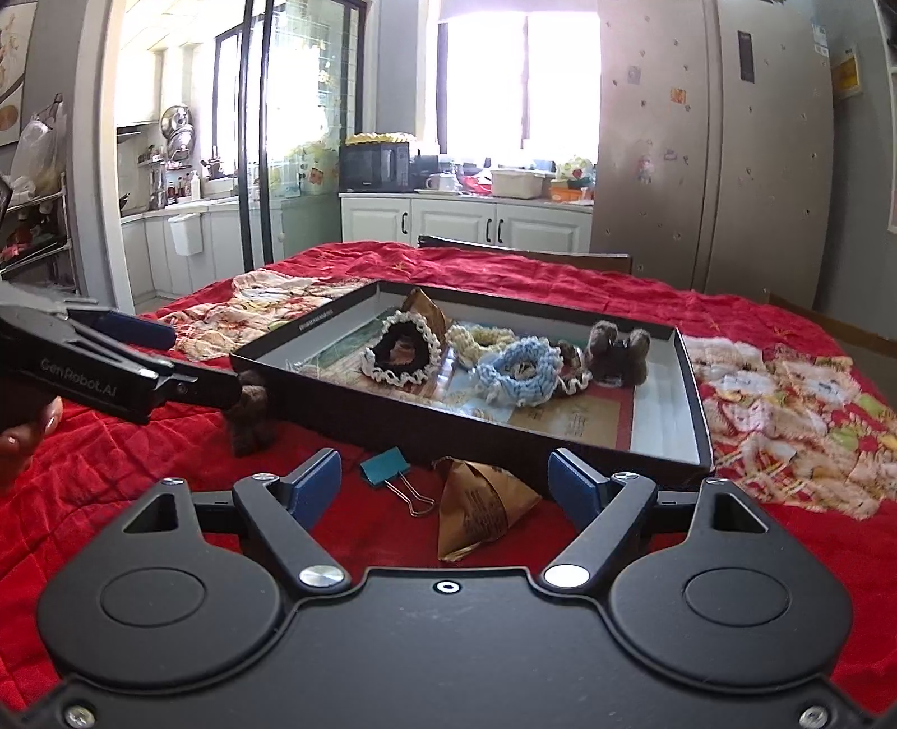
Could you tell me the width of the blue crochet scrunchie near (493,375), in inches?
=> I'd say 2.3 in.
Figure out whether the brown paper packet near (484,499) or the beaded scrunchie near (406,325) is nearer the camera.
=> Should be the brown paper packet.
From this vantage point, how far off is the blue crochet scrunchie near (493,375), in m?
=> Roughly 0.292 m from the viewpoint.
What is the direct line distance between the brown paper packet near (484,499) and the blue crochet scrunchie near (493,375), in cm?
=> Looks like 12.5 cm.
